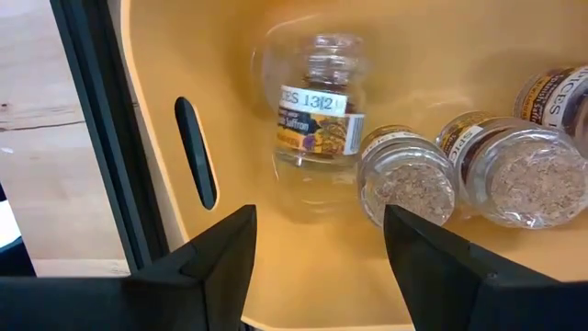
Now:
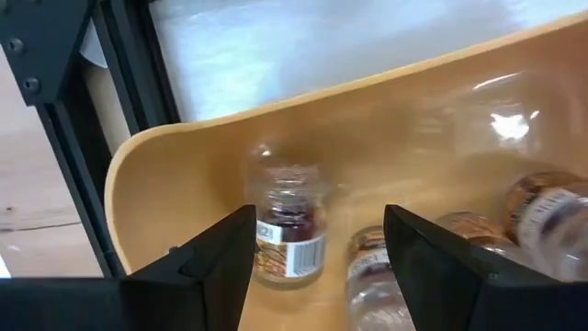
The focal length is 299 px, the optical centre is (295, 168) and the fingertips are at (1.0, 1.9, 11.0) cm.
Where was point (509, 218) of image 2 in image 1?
[533, 104]
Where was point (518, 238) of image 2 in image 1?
[542, 120]
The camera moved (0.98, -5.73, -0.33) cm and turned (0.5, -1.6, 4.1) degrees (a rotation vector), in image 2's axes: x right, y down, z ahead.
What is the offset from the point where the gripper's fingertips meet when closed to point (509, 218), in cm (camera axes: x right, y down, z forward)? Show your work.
In image 1: (533, 104)
Lens distortion: small
Corrected for the turn = (533, 104) rotated by (-0.5, 1.6, -4.1) degrees = (541, 88)
Parallax in y = 88 - 218 = -130 px
Pixels from centre = 88 - 168 = -80 px
Depth = (focal length · move down - pixels from centre · move ahead) / parallax = (299 · (-5.73) - (-80) · (-0.33)) / (-130) = (-1713.27 - 26.4) / (-130) = -1739.67 / (-130) = 13.4 cm
Right of the camera = (x - centre x) · depth / focal length = (509 - 295) · 13.4 / 299 = 9.6 cm
Down from the camera = (y - centre y) · depth / focal length = (218 - 168) · 13.4 / 299 = 2.2 cm
From the fingertips = (right, down, depth) - fingertips = (9.6, 2.2, 13.4) - (1.0, 1.9, 11.0) = (8.6, 0.3, 2.4) cm
Would closing now pinch that exact spot? no
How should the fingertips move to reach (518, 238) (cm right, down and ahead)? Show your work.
In image 1: (542, 120)
Lens distortion: small
Corrected for the turn = (542, 120) rotated by (-0.5, 1.6, -4.1) degrees = (552, 103)
Parallax in y = 103 - 238 = -135 px
Pixels from centre = 103 - 168 = -65 px
Depth = (focal length · move down - pixels from centre · move ahead) / parallax = (299 · (-5.73) - (-65) · (-0.33)) / (-135) = (-1713.27 - 21.45) / (-135) = -1734.72 / (-135) = 12.8 cm
Right of the camera ≈ 9.7 cm
Down from the camera ≈ 3.1 cm
From the fingertips = (right, down, depth) - fingertips = (9.7, 3.1, 12.8) - (1.0, 1.9, 11.0) = (8.7, 1.2, 1.8) cm
Would closing now pinch that exact spot? no
